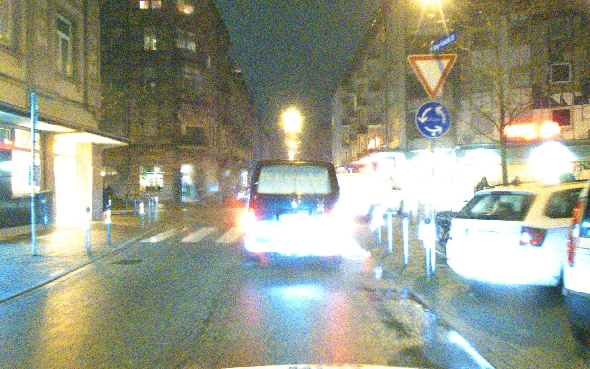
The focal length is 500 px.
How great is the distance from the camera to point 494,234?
20.9 ft

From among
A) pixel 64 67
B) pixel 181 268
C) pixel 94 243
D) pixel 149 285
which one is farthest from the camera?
pixel 64 67

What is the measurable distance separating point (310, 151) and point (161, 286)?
10.8 feet

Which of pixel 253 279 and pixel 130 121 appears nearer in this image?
pixel 253 279

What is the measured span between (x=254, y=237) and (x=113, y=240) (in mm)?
5334

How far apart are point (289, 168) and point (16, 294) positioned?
4558mm

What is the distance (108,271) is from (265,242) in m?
2.82

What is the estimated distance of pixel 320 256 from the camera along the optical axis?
871 centimetres

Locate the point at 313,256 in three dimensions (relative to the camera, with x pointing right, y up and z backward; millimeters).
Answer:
(244, -1255, -8702)

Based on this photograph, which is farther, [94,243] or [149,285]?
[94,243]

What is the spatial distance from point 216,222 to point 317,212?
11.5 metres

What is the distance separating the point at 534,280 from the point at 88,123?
17.5 m

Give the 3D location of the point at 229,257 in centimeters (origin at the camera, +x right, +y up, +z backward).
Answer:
(-145, -149, -1017)

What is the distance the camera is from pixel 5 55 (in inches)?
542

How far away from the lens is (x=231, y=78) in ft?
215

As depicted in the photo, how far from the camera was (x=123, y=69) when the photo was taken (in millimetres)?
33968

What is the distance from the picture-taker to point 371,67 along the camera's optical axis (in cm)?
831

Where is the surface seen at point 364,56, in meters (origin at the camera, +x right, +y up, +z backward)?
(1.09, 2.01, -8.37)

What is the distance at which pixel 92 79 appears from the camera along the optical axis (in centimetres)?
1939

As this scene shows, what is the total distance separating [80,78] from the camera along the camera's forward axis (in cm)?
1860

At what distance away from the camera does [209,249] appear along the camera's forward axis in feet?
37.0

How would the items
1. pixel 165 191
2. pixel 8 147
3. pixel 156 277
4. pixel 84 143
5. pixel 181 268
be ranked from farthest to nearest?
1. pixel 165 191
2. pixel 84 143
3. pixel 8 147
4. pixel 181 268
5. pixel 156 277

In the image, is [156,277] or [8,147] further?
[8,147]
